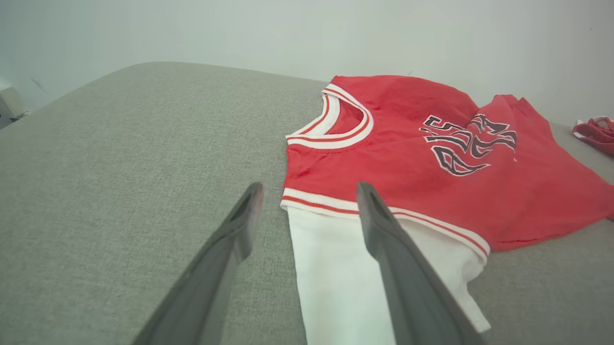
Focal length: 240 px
The camera depth at the garment at 407,168 is 21.6 cm.
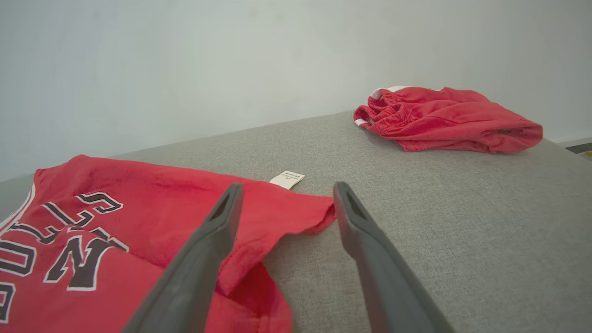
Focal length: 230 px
The camera depth at the jersey at 161,194 is 25.3 cm.
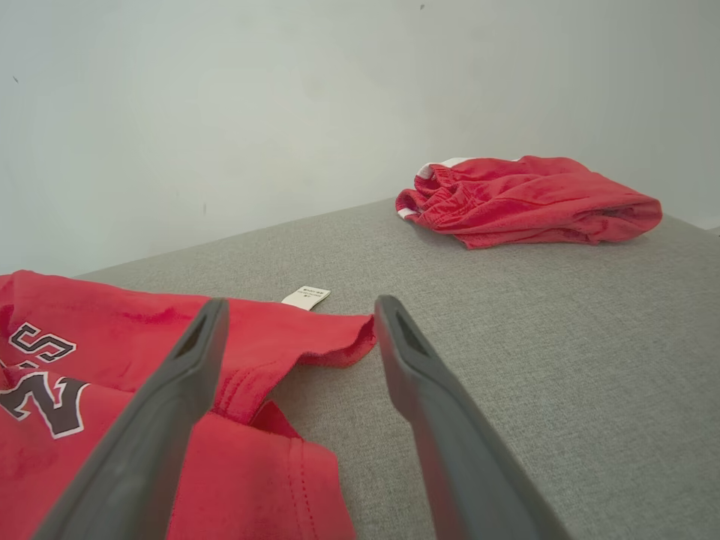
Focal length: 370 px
The camera depth at the point at 717,199 is 76.7 cm.
